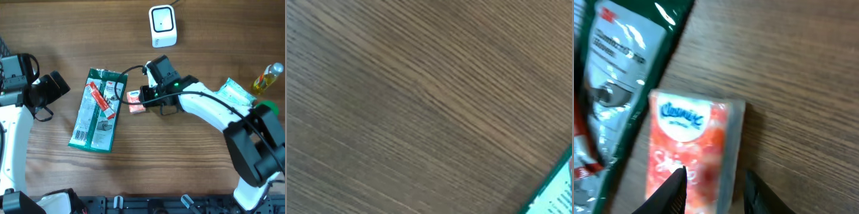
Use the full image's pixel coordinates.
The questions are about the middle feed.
Operator: i need the depth for the point at [517, 116]
Use cm.
Robot: 24.1 centimeters.
Operator: For this image, determine the depth of the point at [470, 15]. Use cm.
Robot: 24.1 centimeters.
Operator: Let me know the depth of the point at [447, 138]. Use cm.
Robot: 23.3 centimeters.
